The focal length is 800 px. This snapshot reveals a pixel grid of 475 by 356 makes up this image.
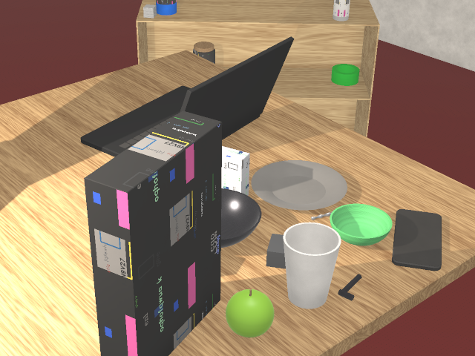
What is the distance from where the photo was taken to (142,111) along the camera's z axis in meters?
1.61

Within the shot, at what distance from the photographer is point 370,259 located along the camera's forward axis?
121.9cm

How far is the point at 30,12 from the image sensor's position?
4681 millimetres

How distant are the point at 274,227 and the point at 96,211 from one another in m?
0.47

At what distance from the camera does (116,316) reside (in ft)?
3.10

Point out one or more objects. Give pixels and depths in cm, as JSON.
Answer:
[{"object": "hex key", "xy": [348, 287], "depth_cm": 114.9}, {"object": "phone", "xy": [417, 239], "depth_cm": 125.2}]

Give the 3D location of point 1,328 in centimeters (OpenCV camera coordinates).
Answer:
(-31.6, 20.2, 107.2)

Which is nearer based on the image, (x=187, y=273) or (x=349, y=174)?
(x=187, y=273)

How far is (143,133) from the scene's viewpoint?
153.2 cm

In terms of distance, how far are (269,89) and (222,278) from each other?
1.703ft

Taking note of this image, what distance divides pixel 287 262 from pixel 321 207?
0.792 feet

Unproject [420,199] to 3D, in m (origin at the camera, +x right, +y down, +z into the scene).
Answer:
(0.313, 0.036, 1.371)

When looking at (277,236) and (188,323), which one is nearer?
(188,323)

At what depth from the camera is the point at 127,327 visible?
945 mm

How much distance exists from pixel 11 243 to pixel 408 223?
2.062 ft

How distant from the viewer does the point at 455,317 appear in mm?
2422

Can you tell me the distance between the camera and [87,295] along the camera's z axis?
3.724ft

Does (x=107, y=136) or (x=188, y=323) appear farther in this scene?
(x=107, y=136)
